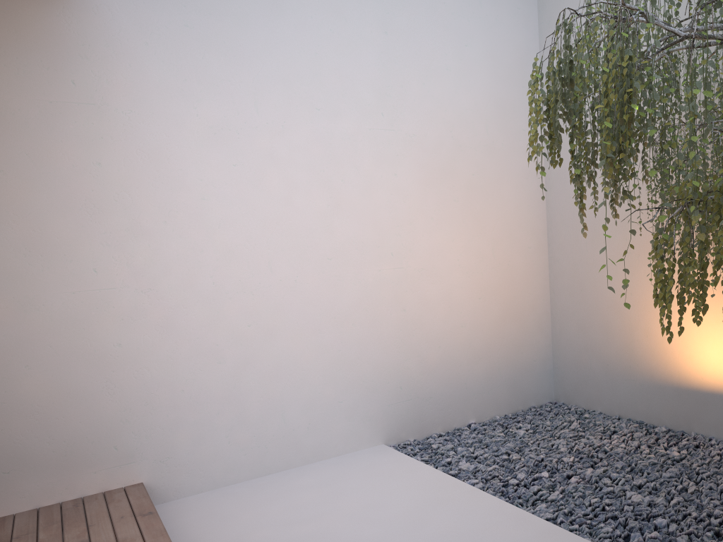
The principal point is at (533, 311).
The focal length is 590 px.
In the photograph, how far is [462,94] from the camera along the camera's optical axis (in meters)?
4.10

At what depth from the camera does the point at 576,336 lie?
4.49 meters

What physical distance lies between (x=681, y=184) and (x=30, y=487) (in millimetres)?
3138

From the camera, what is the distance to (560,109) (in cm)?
210

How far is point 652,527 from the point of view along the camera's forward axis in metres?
2.53

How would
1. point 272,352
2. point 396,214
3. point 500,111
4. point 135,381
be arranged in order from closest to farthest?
1. point 135,381
2. point 272,352
3. point 396,214
4. point 500,111

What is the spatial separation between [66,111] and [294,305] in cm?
139

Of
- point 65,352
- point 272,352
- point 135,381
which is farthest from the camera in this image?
point 272,352

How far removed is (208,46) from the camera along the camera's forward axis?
122 inches

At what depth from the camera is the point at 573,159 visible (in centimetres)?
227

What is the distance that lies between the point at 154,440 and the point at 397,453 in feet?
4.21

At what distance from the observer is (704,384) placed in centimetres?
364

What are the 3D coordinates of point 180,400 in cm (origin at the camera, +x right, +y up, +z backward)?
(-181, -47, -310)

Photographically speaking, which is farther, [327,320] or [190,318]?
[327,320]

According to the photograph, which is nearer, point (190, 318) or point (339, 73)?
point (190, 318)

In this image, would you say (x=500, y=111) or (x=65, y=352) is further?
(x=500, y=111)

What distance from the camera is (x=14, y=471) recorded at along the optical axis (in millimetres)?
2697

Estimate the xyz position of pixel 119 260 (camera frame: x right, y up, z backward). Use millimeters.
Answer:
(-2010, 247, -2910)

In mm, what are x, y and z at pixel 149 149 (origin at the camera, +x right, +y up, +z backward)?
(-1910, 809, -2965)

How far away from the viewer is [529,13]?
4429 millimetres

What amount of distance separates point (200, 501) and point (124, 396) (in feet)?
2.14

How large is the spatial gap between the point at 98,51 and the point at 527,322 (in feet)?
9.83

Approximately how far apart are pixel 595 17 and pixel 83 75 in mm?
2406
